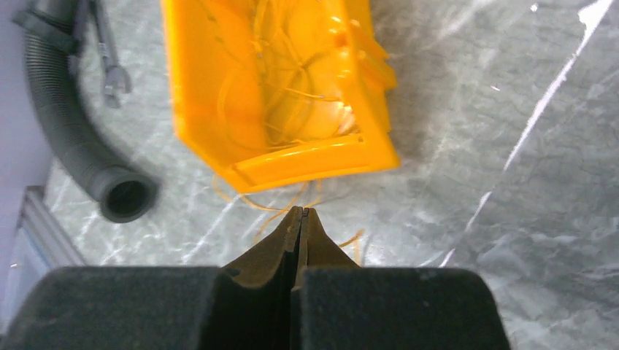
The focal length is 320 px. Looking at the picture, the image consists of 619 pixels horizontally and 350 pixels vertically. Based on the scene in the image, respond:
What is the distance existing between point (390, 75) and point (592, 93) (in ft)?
0.327

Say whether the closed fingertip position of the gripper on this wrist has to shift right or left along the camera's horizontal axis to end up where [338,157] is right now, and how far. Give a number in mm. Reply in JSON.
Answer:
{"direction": "right", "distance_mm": 19}

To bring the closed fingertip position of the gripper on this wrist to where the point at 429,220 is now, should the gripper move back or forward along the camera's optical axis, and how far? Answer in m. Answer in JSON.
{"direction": "forward", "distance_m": 0.046}

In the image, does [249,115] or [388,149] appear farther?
[249,115]

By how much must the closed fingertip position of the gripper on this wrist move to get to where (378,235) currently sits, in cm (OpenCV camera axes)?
(4.8, 2.3, 6.2)

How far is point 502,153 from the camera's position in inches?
6.89

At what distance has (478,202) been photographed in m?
0.181

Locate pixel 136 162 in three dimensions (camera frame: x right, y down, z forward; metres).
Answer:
(-0.199, -0.012, 0.351)

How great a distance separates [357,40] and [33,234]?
0.594 metres

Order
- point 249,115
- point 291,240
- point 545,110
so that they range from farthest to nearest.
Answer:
point 249,115 → point 545,110 → point 291,240

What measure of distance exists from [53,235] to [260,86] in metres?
0.425

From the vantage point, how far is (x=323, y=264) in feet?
0.262

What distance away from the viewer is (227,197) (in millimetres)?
281

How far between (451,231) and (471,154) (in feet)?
0.154

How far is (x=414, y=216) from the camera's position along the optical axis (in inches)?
7.86

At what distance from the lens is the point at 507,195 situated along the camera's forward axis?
174 millimetres

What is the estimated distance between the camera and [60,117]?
0.373m

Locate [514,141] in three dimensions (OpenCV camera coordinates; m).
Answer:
(0.109, -0.017, 0.172)

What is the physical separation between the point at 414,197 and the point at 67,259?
484 mm

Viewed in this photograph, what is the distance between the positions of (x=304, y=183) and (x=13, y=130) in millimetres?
474

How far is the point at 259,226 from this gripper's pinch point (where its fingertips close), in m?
0.124

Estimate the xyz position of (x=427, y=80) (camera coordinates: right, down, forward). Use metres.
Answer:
(0.069, -0.057, 0.195)

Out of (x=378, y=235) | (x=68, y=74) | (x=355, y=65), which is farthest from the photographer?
(x=68, y=74)

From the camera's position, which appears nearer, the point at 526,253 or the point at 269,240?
the point at 269,240

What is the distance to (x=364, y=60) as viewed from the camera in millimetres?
140

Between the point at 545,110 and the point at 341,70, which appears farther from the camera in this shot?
the point at 545,110

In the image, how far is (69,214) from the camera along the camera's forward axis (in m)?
0.435
